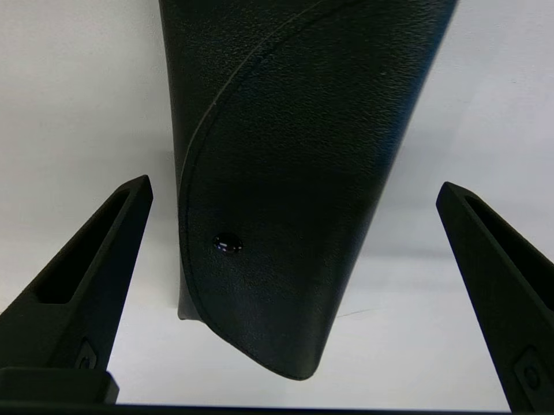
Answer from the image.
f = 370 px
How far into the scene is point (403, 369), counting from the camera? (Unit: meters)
I'd estimate 0.232 meters.
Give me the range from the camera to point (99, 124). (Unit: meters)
It's 0.121 meters away.
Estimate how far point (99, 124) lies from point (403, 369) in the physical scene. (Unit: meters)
It comes to 0.217 meters.
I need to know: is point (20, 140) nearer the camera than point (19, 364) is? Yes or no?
No
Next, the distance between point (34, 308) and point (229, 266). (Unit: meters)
My estimate is 0.061 meters.
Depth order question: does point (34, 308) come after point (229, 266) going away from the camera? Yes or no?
No
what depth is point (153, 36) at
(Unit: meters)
It's 0.109 meters away.
